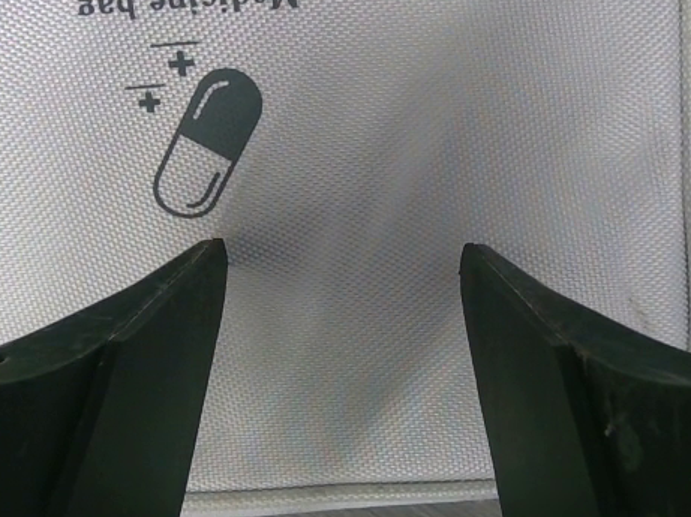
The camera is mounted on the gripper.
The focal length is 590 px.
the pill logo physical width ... 17 mm
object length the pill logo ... 41 mm
